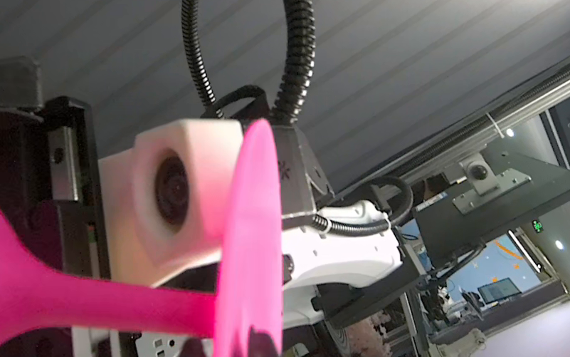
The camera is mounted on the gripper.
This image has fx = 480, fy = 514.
**Tell me how far into the scene the spot at column 92, row 1 sits, measured from the camera. Reply in plain English.**
Its depth is about 59.1 centimetres.

**Which is closer to where the photo was taken from, the spot at column 378, row 85 or the spot at column 218, row 345? Reply in plain English.**
Pretty sure it's the spot at column 218, row 345.

**Give the depth of the spot at column 475, row 230 relative to the camera. Reply in plain English.**
The spot at column 475, row 230 sits about 74.8 centimetres away.

**The spot at column 234, row 261: more than 4 centimetres from the lens or not? Return a boolean.**
True

**The spot at column 265, row 217 and the spot at column 50, row 210: how much farther off is the second one? Reply in plain English.**
It's 4.0 centimetres farther away.

**What distance separates the spot at column 50, row 210 from the spot at column 92, row 1? Reply in plain English.**
Around 52.5 centimetres.

**How much distance lies between the spot at column 218, row 345 and the spot at column 234, row 261, point to point? Reply in plain English.**
Around 1.5 centimetres, point to point.

